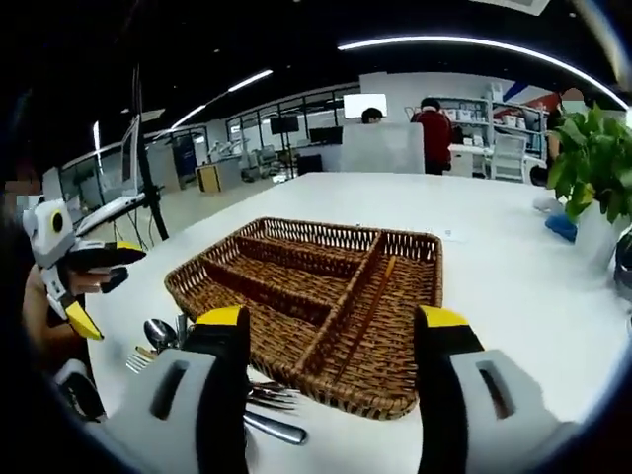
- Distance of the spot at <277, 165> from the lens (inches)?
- The spot at <277, 165> sits about 199.6 in away.
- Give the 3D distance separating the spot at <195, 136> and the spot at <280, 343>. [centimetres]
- ~663.0 cm
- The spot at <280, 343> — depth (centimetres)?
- That's 19.6 cm.
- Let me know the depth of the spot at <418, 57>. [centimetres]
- 314.2 cm.
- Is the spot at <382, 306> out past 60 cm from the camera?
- No
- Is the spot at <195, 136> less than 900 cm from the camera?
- Yes
